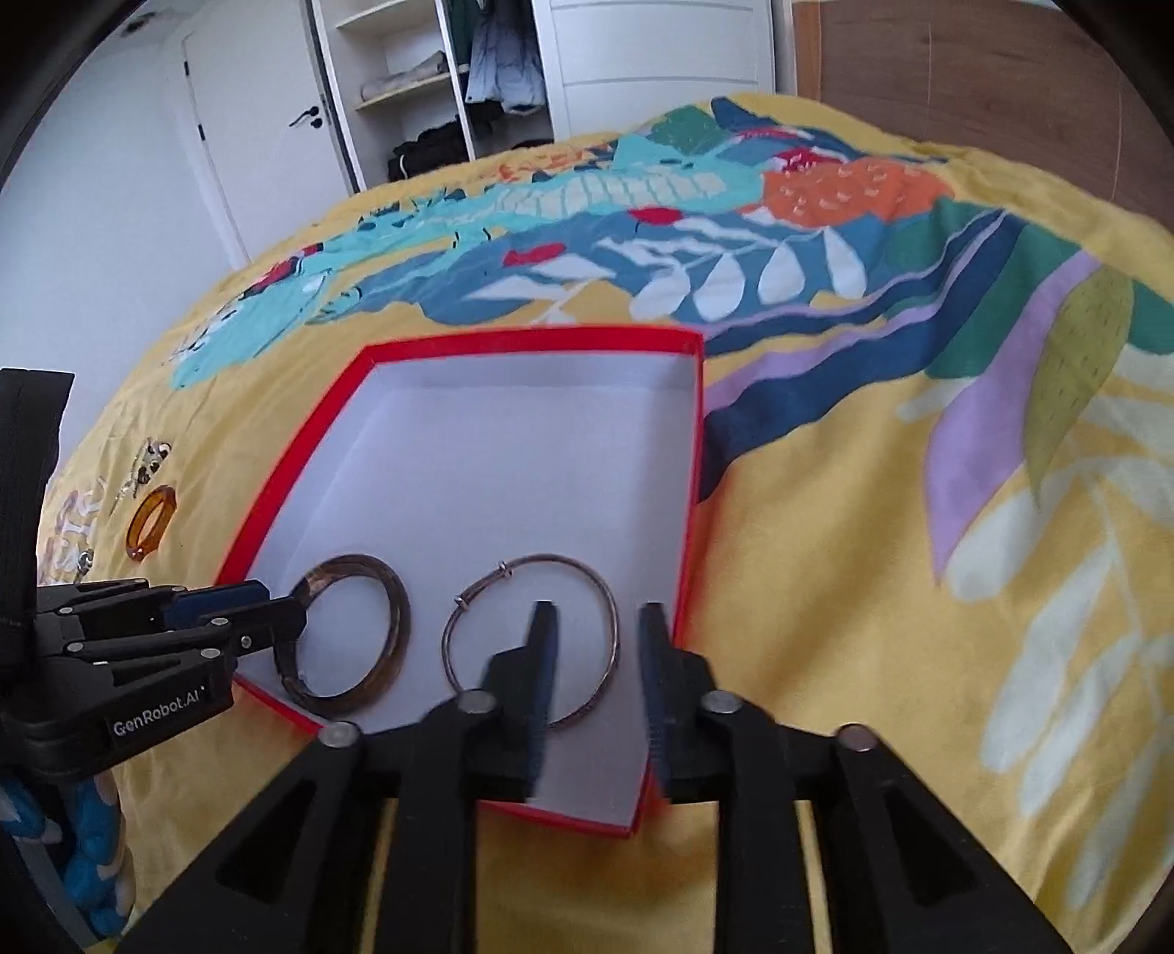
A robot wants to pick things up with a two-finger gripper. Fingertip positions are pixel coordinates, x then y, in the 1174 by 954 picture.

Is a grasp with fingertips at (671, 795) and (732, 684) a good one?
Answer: No

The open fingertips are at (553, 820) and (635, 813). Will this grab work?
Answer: No

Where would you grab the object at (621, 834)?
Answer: [[582, 770], [609, 866]]

